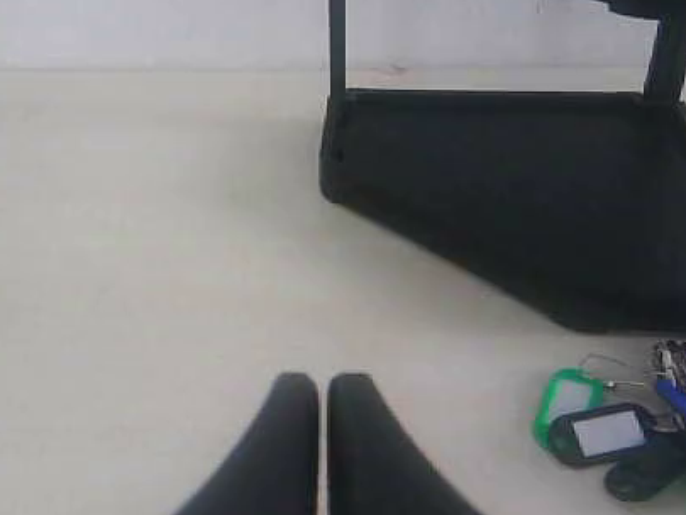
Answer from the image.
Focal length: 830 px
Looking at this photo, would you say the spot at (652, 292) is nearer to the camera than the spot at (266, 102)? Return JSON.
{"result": true}
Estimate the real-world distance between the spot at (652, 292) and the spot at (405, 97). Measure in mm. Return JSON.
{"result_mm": 250}
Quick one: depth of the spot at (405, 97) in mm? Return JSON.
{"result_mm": 592}
